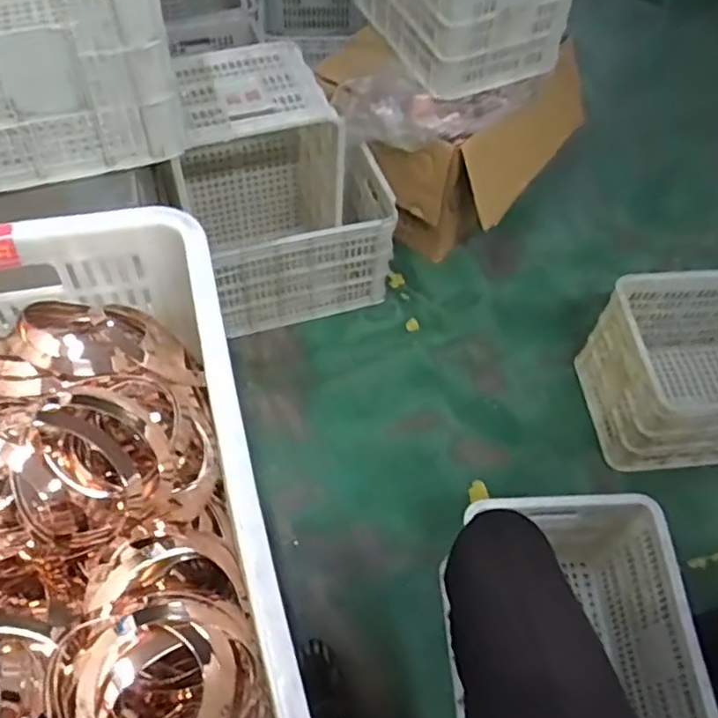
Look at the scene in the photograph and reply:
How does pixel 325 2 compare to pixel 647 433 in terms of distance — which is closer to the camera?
pixel 647 433

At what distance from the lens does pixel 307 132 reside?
1.63 metres

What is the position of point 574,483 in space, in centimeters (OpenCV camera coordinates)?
(52.1, 30.9, 156.3)

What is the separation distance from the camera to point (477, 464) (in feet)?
5.18

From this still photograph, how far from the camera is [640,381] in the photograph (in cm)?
143.6

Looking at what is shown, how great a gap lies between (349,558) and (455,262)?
0.96 metres

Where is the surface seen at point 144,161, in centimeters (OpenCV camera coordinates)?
(-32.5, -28.4, 104.8)

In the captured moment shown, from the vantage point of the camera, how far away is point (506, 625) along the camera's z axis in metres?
0.56

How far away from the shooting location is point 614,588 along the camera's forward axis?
1272 millimetres

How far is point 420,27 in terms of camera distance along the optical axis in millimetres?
1636

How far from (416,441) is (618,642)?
0.65 m

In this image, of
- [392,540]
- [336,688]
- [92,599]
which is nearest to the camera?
[92,599]

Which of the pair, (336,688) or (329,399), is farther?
(329,399)

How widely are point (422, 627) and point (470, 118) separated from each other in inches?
44.89

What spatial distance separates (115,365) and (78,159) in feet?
1.91

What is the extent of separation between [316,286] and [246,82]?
1.532 ft

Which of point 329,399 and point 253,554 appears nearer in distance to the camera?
point 253,554

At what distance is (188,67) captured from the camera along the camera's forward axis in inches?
57.41

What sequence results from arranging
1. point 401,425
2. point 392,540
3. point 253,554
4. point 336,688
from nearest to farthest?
point 253,554 → point 336,688 → point 392,540 → point 401,425

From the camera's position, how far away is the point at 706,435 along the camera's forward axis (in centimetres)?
146.3

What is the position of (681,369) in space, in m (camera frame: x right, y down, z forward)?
(0.845, 0.043, 1.761)

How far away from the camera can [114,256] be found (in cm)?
57.6

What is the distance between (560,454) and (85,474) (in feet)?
4.36
